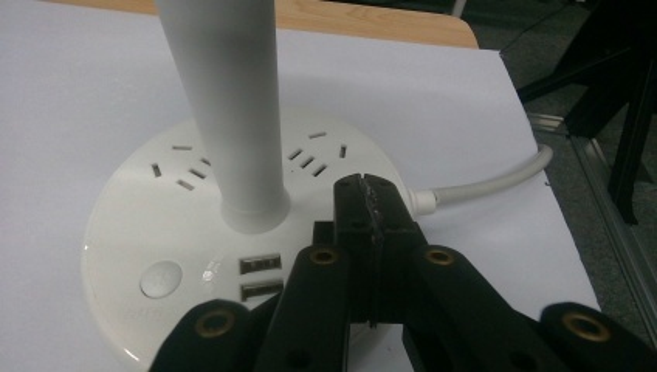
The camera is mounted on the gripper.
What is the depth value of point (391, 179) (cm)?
13.6 cm
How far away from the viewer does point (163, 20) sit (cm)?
6.4 cm
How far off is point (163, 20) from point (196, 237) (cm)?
7.1 cm
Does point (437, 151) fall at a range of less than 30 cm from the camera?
Yes
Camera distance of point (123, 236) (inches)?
4.4 in
